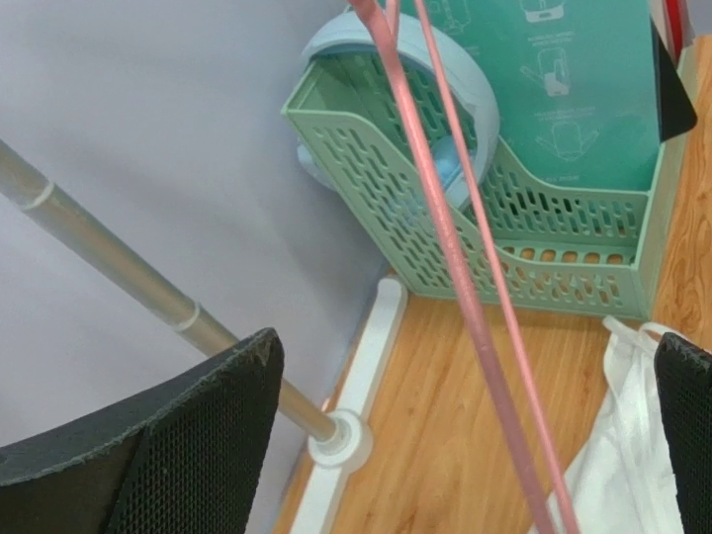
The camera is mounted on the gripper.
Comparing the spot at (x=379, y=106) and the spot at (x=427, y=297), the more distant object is the spot at (x=427, y=297).
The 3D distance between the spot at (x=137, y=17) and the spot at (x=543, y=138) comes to 14 in.
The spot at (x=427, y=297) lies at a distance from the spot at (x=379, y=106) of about 9 in.
